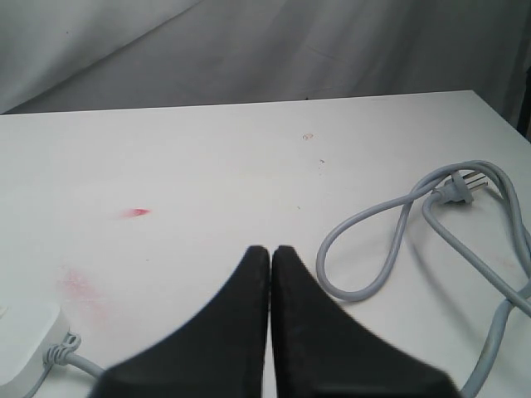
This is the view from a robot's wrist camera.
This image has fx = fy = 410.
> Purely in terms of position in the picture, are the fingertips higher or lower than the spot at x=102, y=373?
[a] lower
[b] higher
[b] higher
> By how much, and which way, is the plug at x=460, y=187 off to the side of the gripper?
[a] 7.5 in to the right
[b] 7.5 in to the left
[a] 7.5 in to the right
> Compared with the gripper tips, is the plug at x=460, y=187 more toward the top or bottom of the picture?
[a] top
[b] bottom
[a] top
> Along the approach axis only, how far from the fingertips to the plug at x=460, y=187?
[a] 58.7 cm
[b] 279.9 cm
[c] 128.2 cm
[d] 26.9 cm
[d] 26.9 cm
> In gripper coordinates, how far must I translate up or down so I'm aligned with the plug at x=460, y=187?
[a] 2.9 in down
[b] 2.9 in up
[a] 2.9 in down
